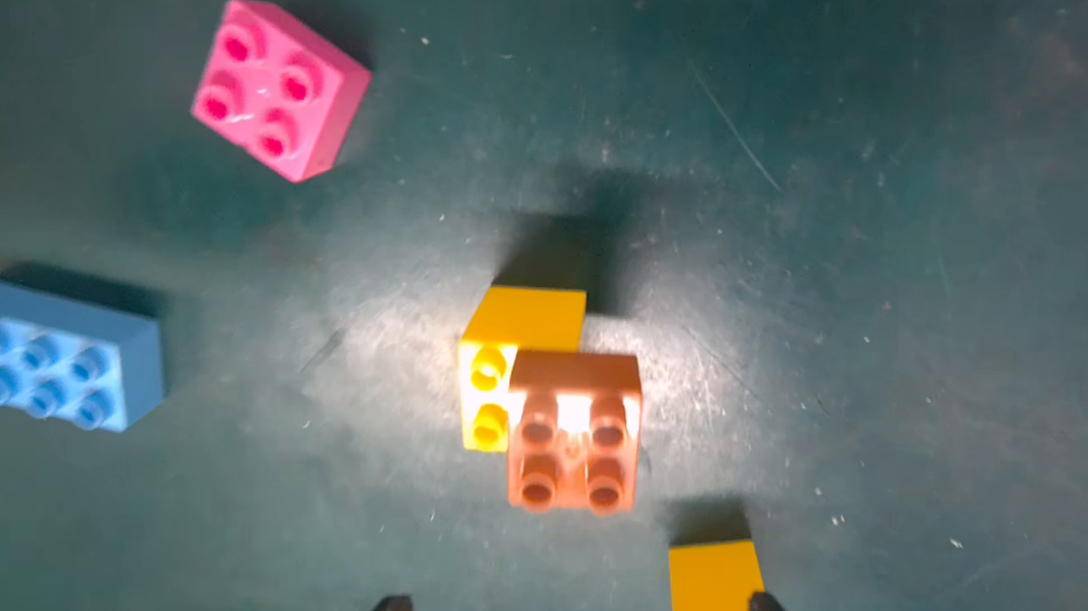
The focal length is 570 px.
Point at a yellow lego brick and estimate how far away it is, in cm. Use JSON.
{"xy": [713, 573], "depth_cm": 20.5}
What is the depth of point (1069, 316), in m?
0.17
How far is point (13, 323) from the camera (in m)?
0.18
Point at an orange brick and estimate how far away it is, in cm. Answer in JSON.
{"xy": [573, 394], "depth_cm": 13.2}
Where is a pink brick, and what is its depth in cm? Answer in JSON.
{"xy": [281, 85], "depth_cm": 14.7}
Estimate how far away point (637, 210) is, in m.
0.17
